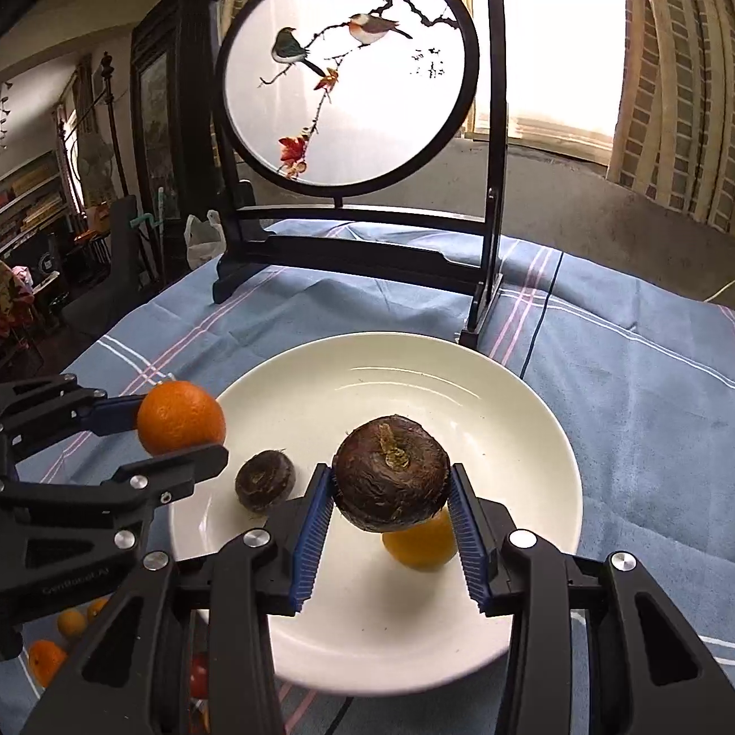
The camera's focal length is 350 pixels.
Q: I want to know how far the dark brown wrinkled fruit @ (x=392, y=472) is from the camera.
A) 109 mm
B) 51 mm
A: A
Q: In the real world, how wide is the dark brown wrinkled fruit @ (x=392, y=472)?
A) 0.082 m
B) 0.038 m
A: B
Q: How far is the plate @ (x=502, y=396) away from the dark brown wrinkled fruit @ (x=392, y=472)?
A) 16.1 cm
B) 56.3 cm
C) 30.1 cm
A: A
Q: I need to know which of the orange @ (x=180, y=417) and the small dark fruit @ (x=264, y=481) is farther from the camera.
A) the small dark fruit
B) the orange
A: A
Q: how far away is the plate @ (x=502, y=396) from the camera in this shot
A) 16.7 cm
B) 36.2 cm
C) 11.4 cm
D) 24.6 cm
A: D
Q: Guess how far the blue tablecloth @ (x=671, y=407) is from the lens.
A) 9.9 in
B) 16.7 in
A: A
